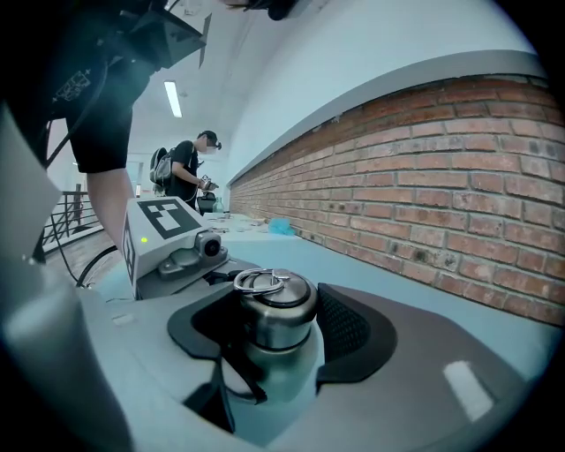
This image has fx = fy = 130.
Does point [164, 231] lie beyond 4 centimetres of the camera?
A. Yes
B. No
A
